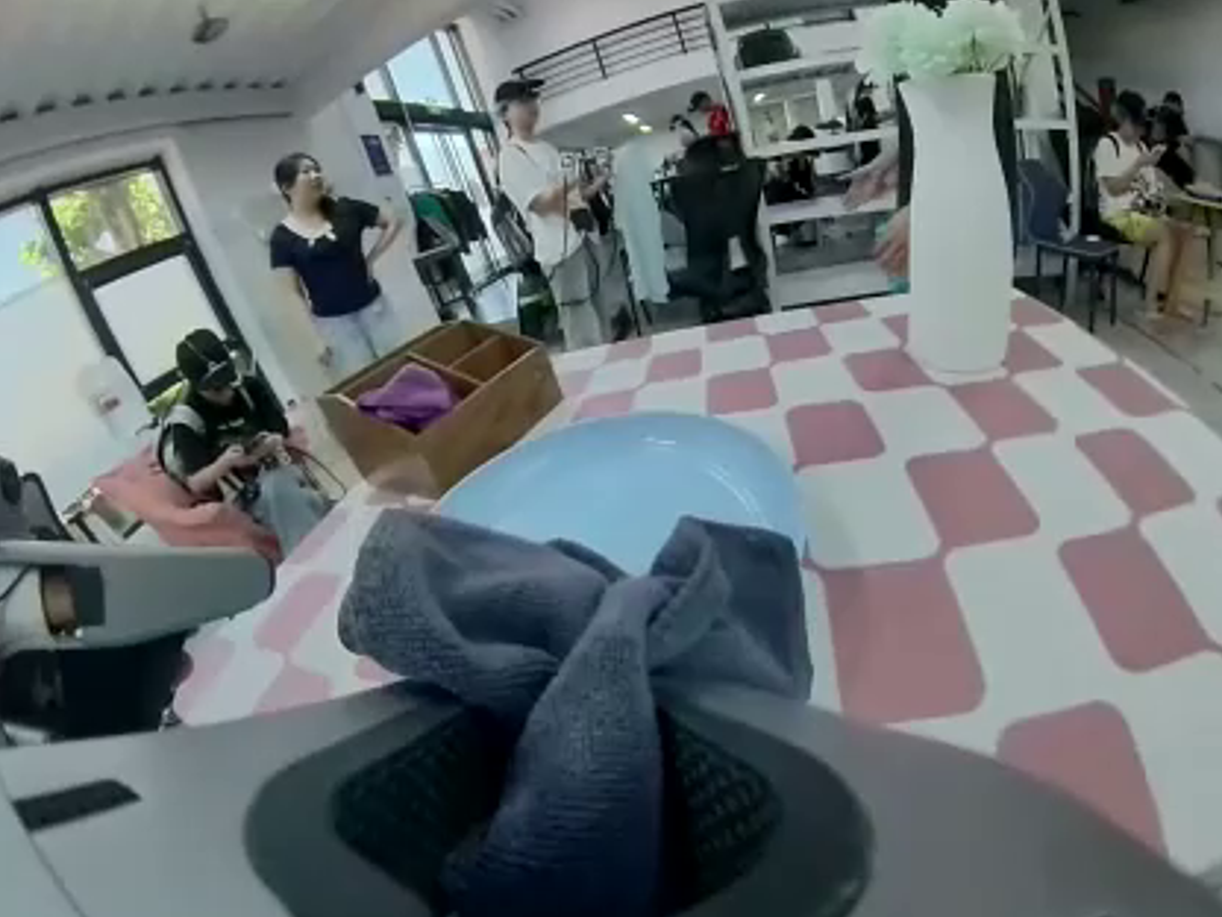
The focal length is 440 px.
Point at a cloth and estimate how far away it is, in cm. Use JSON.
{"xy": [415, 398], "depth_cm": 37.5}
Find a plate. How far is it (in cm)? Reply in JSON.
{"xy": [612, 489], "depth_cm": 32.6}
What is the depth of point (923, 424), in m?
0.277
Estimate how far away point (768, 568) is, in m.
0.116
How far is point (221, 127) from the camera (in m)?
2.369
